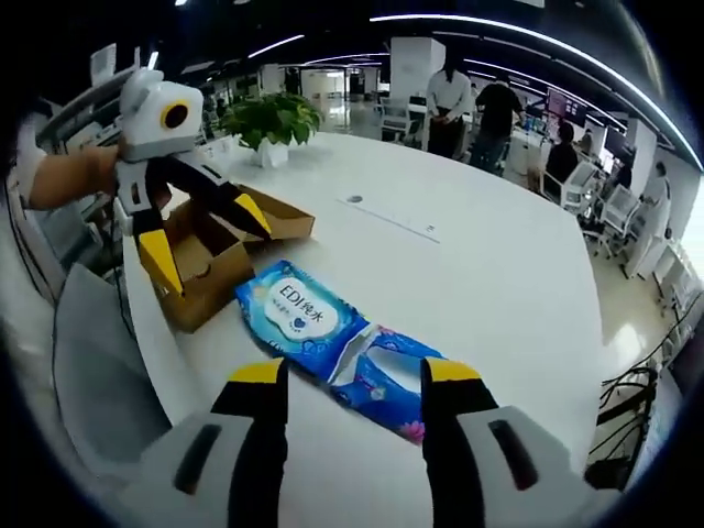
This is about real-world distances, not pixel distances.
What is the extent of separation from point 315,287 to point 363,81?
6.445 metres

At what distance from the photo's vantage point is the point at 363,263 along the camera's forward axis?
1.356ft

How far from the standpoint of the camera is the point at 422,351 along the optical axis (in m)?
0.235

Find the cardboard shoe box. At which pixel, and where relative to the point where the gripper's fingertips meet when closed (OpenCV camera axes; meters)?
(215,248), offset (-0.309, -0.082, 0.310)

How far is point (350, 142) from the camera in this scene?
3.394ft

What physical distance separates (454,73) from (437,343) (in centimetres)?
250.1

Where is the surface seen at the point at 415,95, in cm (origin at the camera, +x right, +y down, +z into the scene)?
(140.7, -373.1, 412.6)

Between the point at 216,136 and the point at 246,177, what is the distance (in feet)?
18.947

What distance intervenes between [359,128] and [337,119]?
3.148 feet

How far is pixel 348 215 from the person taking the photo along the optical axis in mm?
532

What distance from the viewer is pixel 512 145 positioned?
79.07 inches

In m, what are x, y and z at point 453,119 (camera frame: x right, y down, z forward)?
(1.033, -1.445, 1.892)

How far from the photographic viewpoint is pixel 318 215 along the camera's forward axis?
0.533 m

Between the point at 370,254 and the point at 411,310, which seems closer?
the point at 411,310

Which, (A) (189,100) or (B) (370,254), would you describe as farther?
(B) (370,254)

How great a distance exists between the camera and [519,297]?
342 mm

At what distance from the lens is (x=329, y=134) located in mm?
1183

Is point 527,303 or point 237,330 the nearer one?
point 237,330

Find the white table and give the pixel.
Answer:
[495, 275]
